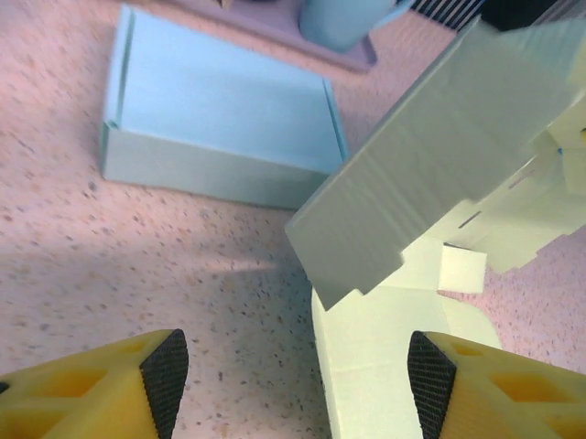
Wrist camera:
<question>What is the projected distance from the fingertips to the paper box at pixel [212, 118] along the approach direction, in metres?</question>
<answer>0.144 metres from the fingertips.</answer>
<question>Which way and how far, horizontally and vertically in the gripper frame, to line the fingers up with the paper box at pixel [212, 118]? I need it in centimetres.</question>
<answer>It's 5.1 centimetres to the left and 3.1 centimetres up in the gripper's frame.</answer>
